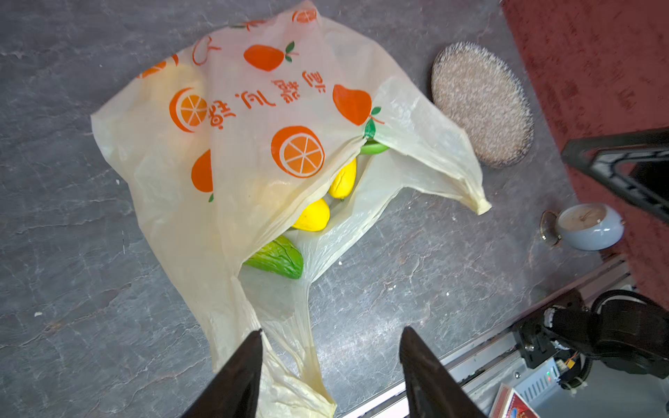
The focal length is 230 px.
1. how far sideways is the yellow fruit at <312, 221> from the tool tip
2.4 centimetres to the left.
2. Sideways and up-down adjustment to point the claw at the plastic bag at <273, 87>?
6.1 centimetres to the left, then 8.2 centimetres up.
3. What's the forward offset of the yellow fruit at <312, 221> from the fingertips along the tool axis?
19.7 centimetres.
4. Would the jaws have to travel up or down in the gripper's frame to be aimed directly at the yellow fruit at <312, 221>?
Down.
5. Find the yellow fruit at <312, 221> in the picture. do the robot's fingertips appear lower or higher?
Lower.
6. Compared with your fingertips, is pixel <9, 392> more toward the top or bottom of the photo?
Bottom.
